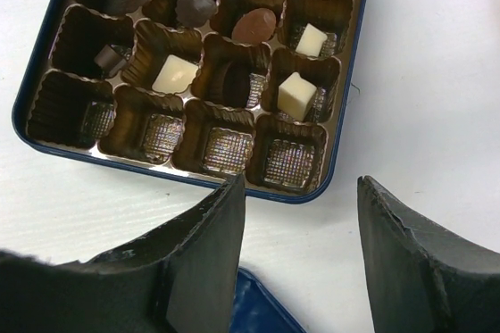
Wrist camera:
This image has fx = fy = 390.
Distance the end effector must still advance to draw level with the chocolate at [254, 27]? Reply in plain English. Approximately 14.7cm.
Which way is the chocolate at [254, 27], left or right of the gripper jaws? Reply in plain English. Hmm, left.
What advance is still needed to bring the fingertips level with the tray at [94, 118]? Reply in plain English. 9.7cm in the pointing direction.
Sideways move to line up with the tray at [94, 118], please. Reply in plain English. From here, 14.3cm to the left.
